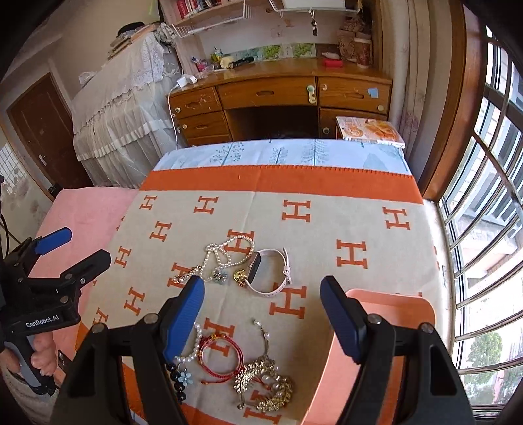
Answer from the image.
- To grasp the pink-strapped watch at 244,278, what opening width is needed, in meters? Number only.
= 0.082
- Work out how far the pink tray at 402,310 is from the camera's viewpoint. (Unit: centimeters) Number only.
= 19.7
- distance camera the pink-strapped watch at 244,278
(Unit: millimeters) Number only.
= 273
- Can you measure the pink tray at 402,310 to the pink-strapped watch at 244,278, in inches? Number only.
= 8.9
